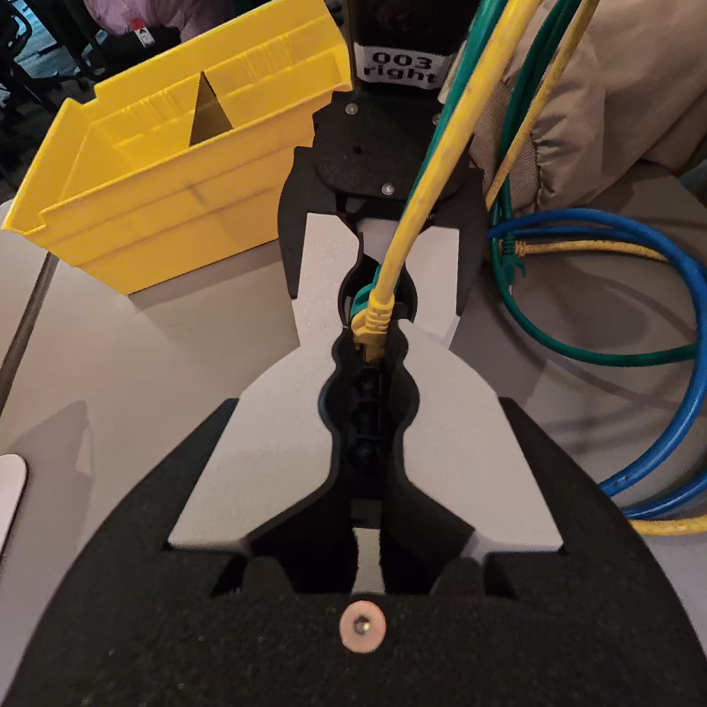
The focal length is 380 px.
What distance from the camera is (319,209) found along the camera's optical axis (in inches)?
6.93

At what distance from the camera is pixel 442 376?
0.10 metres

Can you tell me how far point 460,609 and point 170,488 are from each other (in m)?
0.05

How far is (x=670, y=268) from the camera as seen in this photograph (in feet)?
0.75

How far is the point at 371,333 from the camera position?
13.2 centimetres

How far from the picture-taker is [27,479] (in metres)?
0.31

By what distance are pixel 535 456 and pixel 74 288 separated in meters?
0.49

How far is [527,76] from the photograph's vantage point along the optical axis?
19.0 centimetres

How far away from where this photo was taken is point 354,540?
207 millimetres

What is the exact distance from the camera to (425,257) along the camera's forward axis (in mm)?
172

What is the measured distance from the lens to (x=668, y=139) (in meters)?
0.26

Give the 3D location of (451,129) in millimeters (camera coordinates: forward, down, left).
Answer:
(87, -50, -23)

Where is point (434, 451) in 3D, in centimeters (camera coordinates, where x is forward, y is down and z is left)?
(7.8, 2.0, -1.7)

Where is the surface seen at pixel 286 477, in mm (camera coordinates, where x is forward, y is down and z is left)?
(74, 24, 13)
